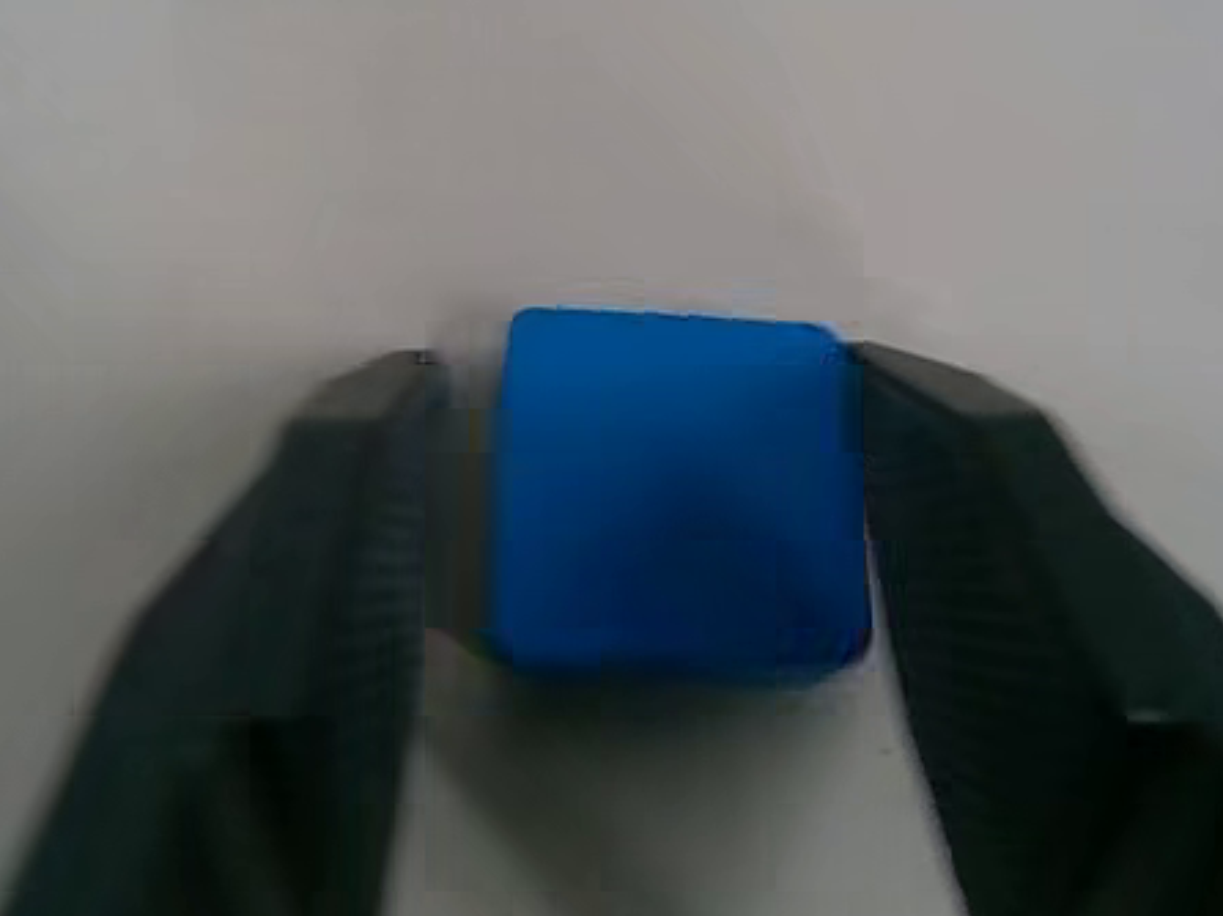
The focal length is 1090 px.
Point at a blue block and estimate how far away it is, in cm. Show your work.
Pixel: (675, 519)
Edge pixels: (496, 490), (863, 501)
Apparent size = √((863 − 496)² + (501 − 490)²) = 367 px
Real size ≈ 3.1 cm
Distance = focal length × real size ÷ apparent size = 1090 × 3.1 ÷ 367 = 9.2 cm
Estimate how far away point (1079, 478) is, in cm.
7.1
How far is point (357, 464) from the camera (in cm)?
7.2
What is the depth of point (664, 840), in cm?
8.8
